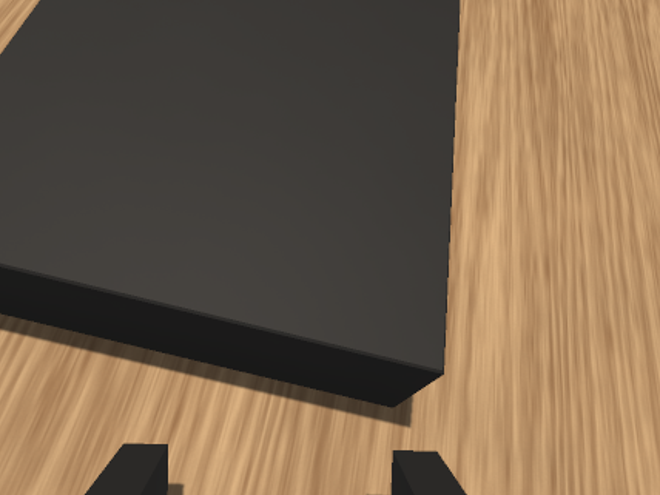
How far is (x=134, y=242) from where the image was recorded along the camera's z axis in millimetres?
155

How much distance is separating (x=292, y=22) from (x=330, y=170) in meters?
0.082

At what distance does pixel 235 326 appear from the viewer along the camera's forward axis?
15.2 centimetres

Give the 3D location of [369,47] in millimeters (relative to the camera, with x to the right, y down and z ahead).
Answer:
(16, -88, 226)

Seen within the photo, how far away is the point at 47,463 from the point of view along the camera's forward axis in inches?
6.37

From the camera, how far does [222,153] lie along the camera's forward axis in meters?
0.180

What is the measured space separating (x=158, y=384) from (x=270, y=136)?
0.336 ft

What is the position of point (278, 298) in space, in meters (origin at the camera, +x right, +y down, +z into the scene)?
(-0.017, 0.016, 0.157)

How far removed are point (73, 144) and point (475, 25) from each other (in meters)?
0.269

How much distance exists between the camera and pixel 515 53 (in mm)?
330

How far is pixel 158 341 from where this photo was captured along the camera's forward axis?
177 mm

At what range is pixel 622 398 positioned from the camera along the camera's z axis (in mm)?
224

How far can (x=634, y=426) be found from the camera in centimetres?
21.8

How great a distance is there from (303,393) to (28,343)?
0.106m

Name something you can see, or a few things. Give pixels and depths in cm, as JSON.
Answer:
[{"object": "box", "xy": [210, 159], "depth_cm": 17.8}]
